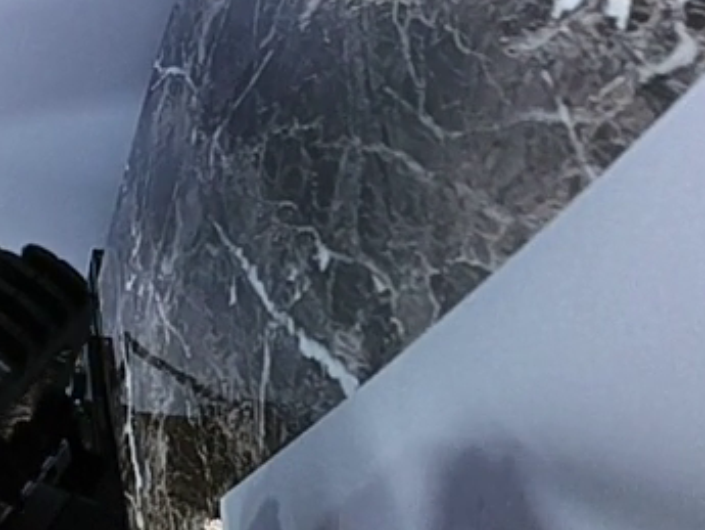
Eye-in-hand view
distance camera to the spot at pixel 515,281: 12cm.
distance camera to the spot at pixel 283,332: 21cm.
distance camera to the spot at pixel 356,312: 17cm.
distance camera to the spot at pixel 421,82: 16cm.
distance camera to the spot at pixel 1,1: 46cm.
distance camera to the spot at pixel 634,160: 10cm.
